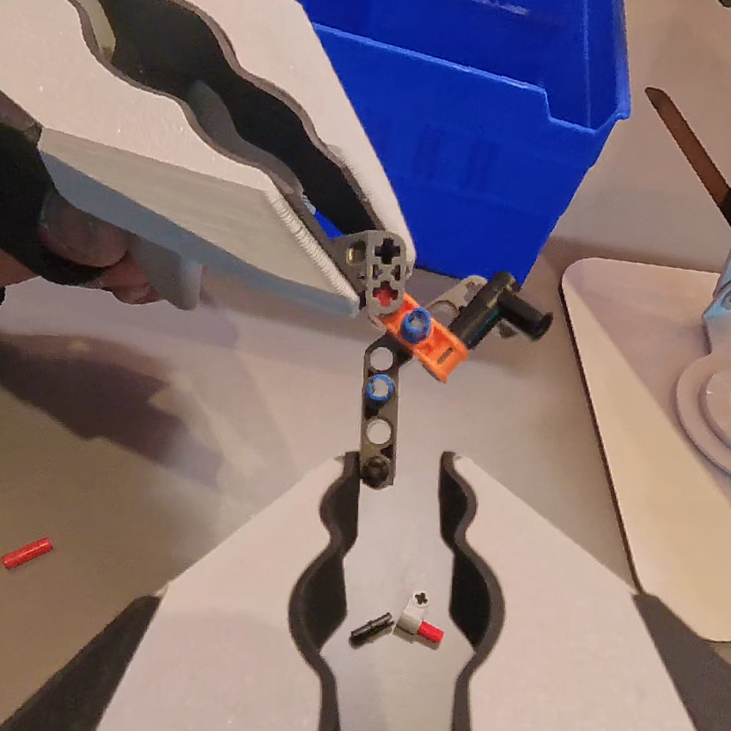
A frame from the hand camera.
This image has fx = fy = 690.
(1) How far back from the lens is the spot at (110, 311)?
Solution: Around 32.4 cm.
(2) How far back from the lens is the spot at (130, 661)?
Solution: Around 7.8 cm.
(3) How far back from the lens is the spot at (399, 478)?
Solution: Around 28.4 cm.
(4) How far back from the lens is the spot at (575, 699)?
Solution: Around 7.1 cm.
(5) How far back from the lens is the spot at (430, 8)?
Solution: Around 48.3 cm.
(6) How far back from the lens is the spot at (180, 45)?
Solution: Around 17.3 cm.
